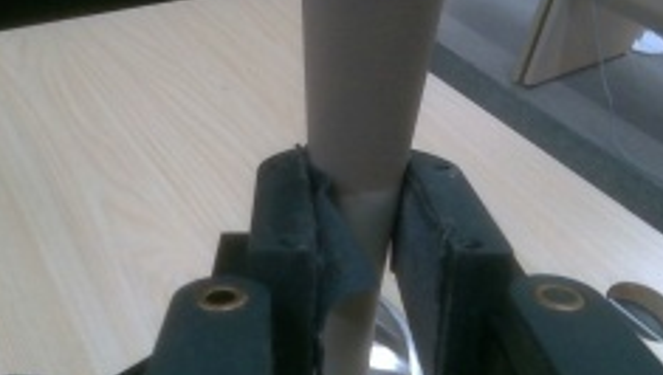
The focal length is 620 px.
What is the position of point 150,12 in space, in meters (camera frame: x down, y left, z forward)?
(-0.195, 0.202, 0.664)

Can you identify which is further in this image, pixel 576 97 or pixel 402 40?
pixel 576 97

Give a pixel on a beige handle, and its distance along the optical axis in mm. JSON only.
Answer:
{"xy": [373, 1], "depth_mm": 70}

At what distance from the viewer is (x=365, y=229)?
0.10 metres

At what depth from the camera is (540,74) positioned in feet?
6.46

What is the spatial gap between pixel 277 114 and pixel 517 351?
49.3cm

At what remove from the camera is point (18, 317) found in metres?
0.35

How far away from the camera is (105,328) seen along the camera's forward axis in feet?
1.17

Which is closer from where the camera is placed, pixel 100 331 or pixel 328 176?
pixel 328 176

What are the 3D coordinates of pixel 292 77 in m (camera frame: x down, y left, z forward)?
(-0.109, 0.039, 0.601)

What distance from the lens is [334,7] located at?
7.2 centimetres

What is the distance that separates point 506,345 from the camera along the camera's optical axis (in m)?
0.07

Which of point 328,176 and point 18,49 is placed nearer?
point 328,176

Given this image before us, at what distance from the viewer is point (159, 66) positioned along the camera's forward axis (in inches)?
23.04

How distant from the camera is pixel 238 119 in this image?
0.54 meters

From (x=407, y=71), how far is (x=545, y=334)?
35mm

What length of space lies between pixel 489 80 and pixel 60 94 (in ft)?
5.41

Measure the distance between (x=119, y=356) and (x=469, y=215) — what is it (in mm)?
309
